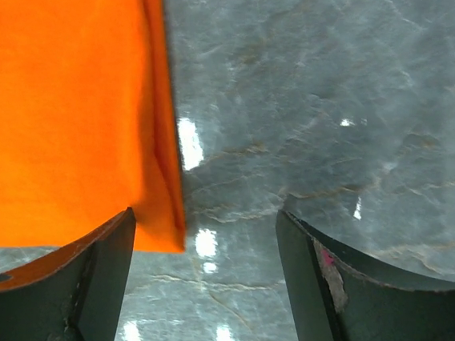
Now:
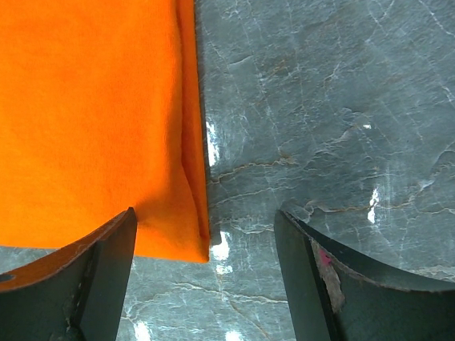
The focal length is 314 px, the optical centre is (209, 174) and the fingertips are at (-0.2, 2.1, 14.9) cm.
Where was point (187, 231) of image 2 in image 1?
[163, 222]
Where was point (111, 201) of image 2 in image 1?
[84, 195]
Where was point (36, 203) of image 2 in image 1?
[6, 200]
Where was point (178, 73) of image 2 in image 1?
[147, 63]
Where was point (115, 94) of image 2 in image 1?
[84, 85]
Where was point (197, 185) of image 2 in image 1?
[171, 176]
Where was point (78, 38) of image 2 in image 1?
[44, 30]
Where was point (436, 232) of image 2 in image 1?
[402, 213]
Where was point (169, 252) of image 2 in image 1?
[146, 244]
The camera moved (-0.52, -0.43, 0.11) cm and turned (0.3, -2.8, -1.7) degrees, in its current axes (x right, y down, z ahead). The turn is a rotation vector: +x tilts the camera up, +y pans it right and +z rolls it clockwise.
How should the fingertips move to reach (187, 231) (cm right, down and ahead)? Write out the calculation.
Match in image 1: (163, 222)
Lens distortion: small
Without the rotation = (163, 222) rotated by (-0.3, 2.8, 1.7) degrees = (177, 222)
Disparity in x = 177 - 187 = -10 px
Pixels from centre = 177 - 209 = -32 px
Depth = (focal length * move right - pixels from centre * move ahead) / disparity = (314 * (-0.52) - (-32) * 0.11) / (-10) = (-163.28 - (-3.52)) / (-10) = -159.76 / (-10) = 16.0 cm
Right of the camera = (x - centre x) * depth / focal length = (187 - 209) * 16.0 / 314 = -1.1 cm
Down from the camera = (y - centre y) * depth / focal length = (231 - 174) * 16.0 / 314 = 2.9 cm
From the fingertips = (right, down, depth) - fingertips = (-1.1, 2.9, 16.0) - (-0.2, 2.1, 14.9) = (-0.9, 0.8, 1.1) cm
Would closing now pinch that exact spot? maybe
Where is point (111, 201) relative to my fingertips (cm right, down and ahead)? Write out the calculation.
Match in image 1: (84, 195)
Lens distortion: small
Without the rotation = (84, 195) rotated by (-0.3, 2.8, 1.7) degrees = (101, 193)
Disparity in x = 101 - 111 = -10 px
Pixels from centre = 101 - 209 = -108 px
Depth = (focal length * move right - pixels from centre * move ahead) / disparity = (314 * (-0.52) - (-108) * 0.11) / (-10) = (-163.28 - (-11.88)) / (-10) = -151.4 / (-10) = 15.1 cm
Right of the camera = (x - centre x) * depth / focal length = (111 - 209) * 15.1 / 314 = -4.7 cm
Down from the camera = (y - centre y) * depth / focal length = (201 - 174) * 15.1 / 314 = 1.3 cm
From the fingertips = (right, down, depth) - fingertips = (-4.7, 1.3, 15.1) - (-0.2, 2.1, 14.9) = (-4.5, -0.8, 0.2) cm
Would closing now pinch that exact spot? maybe
